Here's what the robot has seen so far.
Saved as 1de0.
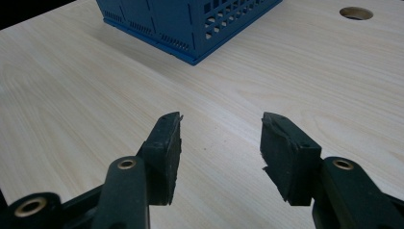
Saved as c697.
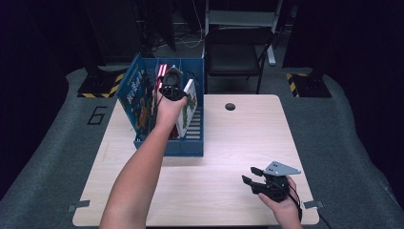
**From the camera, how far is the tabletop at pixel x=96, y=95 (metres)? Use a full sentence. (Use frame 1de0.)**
From the look of it, the tabletop at pixel x=96, y=95 is 0.273 m from the camera.

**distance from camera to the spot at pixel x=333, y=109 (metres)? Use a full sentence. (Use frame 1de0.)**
Looking through the camera, the spot at pixel x=333, y=109 is about 0.224 m away.

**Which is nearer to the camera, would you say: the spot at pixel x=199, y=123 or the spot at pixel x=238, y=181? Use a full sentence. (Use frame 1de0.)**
For the spot at pixel x=199, y=123 versus the spot at pixel x=238, y=181, closer to the camera is the spot at pixel x=238, y=181.

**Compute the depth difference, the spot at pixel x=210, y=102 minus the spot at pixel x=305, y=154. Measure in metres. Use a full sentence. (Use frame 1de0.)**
Compared with the spot at pixel x=305, y=154, the spot at pixel x=210, y=102 is farther from the lens by 0.178 m.

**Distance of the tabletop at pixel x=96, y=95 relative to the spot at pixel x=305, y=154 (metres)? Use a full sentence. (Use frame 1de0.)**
The Euclidean distance from the spot at pixel x=305, y=154 to the tabletop at pixel x=96, y=95 measures 0.270 m.

